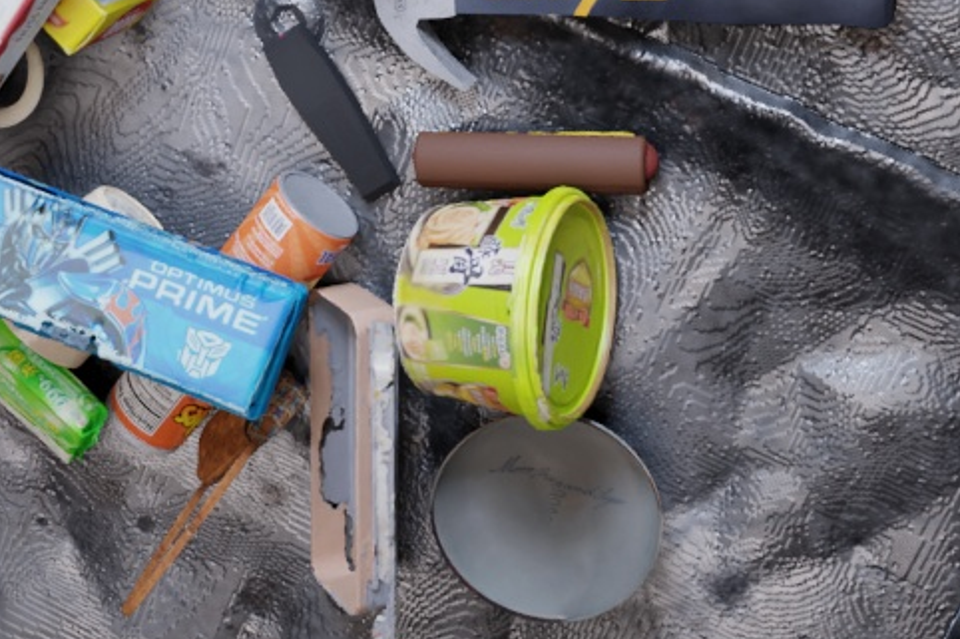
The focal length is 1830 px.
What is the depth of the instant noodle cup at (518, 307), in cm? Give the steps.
Edges: (555, 189), (555, 429)
Real size across the view ≈ 14.6 cm
Apparent size = 429 − 189 = 240 px
Depth = focal length × real size / apparent size = 1830 × 14.6 / 240 = 111.3 cm
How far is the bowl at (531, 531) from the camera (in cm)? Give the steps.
Edges: (432, 518), (661, 518)
Real size across the view ≈ 14.7 cm
Apparent size = 661 − 432 = 229 px
Depth = focal length × real size / apparent size = 1830 × 14.7 / 229 = 117.5 cm
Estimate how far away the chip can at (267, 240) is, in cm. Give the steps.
Edges: (332, 188), (130, 433)
Real size across the view ≈ 21.1 cm
Apparent size = √((332 − 130)² + (433 − 188)²) = 318 px
Depth = focal length × real size / apparent size = 1830 × 21.1 / 318 = 121.4 cm
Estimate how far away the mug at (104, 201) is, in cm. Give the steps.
Edges: (130, 195), (43, 358)
Real size across the view ≈ 12.5 cm
Apparent size = √((130 − 43)² + (358 − 195)²) = 185 px
Depth = focal length × real size / apparent size = 1830 × 12.5 / 185 = 123.6 cm
